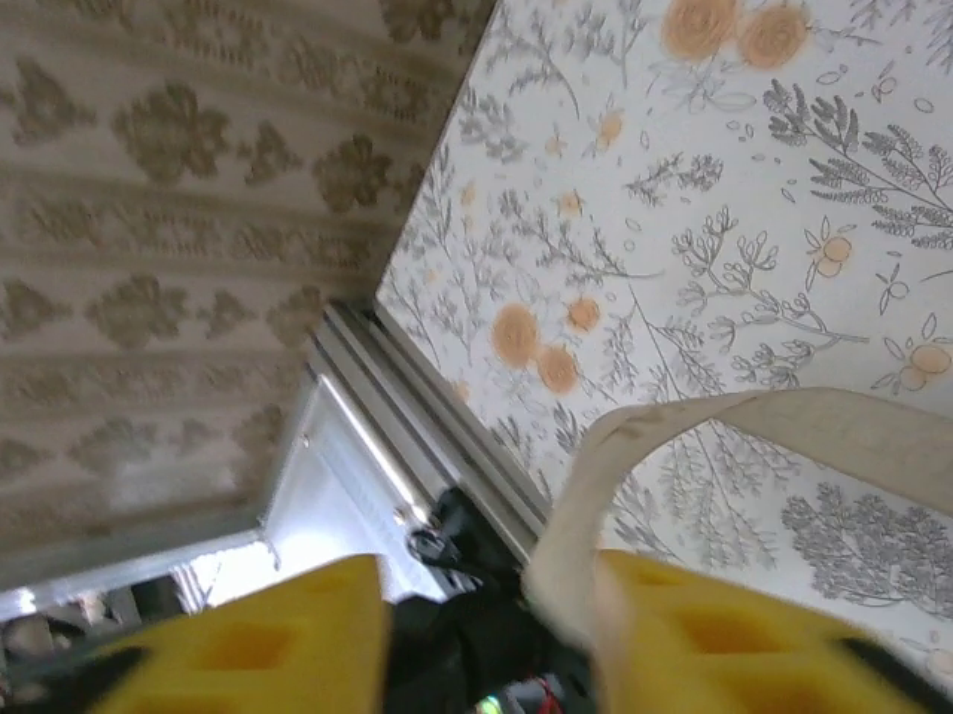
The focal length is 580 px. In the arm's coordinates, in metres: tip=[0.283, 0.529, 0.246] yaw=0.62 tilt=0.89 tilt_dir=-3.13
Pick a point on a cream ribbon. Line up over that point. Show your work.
Cream ribbon: pixel (888, 445)
Spot straight below the gripper: (845, 440)
Gap right in the picture ~ 0.016 m
Gap up in the picture ~ 0.000 m
Picture right, in the arm's axes = (cos(yaw), sin(yaw)) = (cos(0.62), sin(0.62)) = (0.814, 0.581)
Picture up, in the arm's axes = (-sin(yaw), cos(yaw)) = (-0.581, 0.814)
Move = gap right * picture right + gap up * picture up = 0.016 * (0.814, 0.581) + 0.000 * (-0.581, 0.814) = (0.013, 0.009) m
Goal = tip + move = (0.283, 0.529) + (0.013, 0.009) = (0.296, 0.538) m
Distance to move = sqrt(0.013**2 + 0.009**2) = 0.016 m
Lined up before the move (within 0.02 m)? 0.016 < 0.02, so yes
